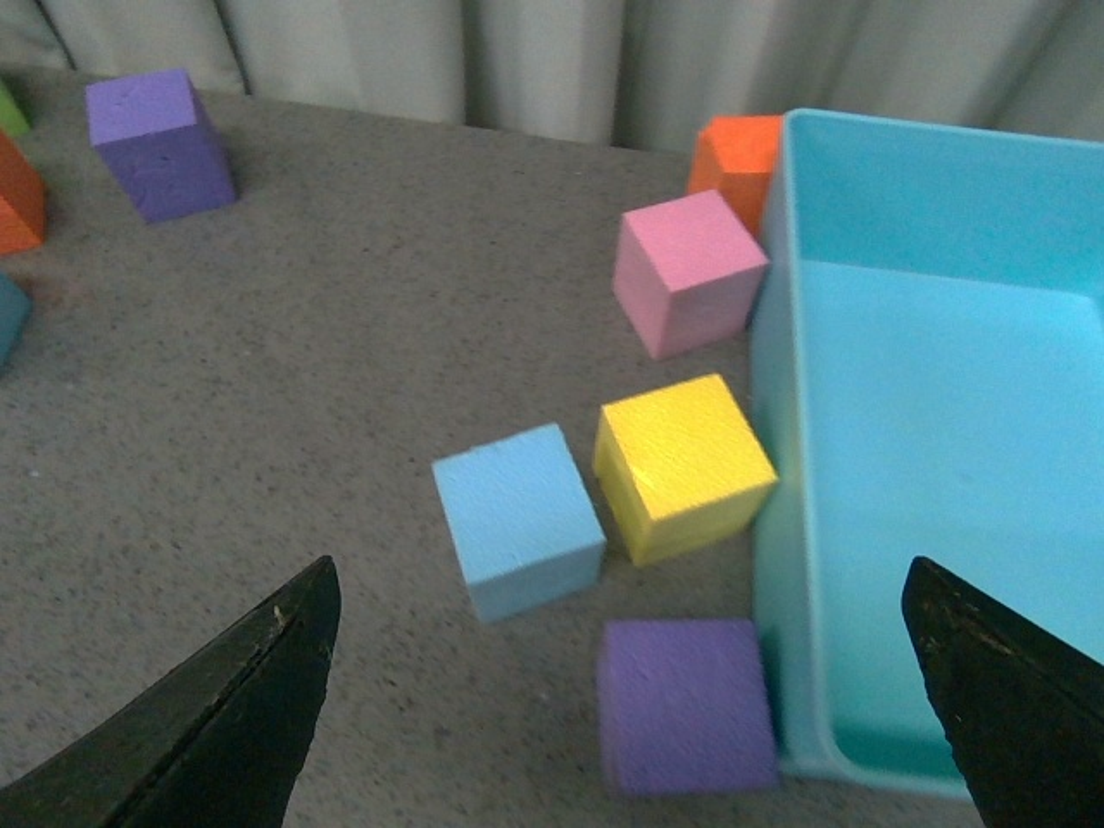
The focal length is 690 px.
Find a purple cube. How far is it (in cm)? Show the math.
Location: (685, 704)
Endpoints: (682, 620), (691, 793)
Apparent size = sqrt((691 - 682)^2 + (793 - 620)^2) = 173 px
Real size: about 5.9 cm
Depth = focal length * real size / apparent size = 690 * 5.9 / 173 = 23.5 cm
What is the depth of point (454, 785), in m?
0.286
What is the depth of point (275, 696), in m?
0.080
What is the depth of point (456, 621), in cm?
32.0
